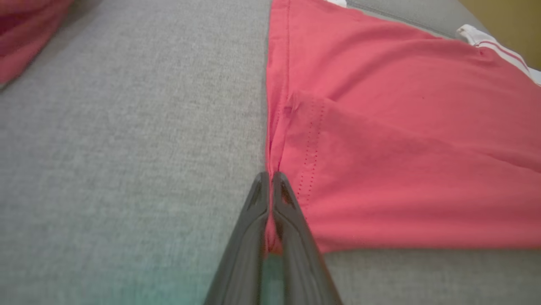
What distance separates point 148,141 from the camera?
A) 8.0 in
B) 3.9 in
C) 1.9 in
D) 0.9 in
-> B) 3.9 in
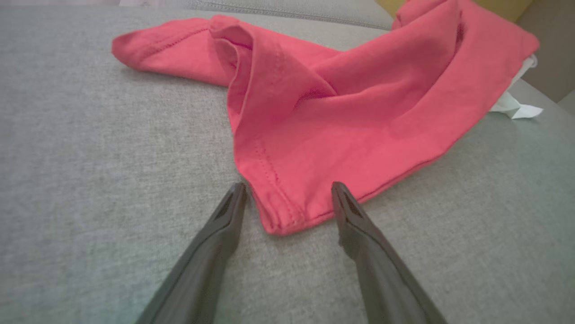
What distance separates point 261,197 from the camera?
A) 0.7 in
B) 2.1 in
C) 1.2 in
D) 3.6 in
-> D) 3.6 in
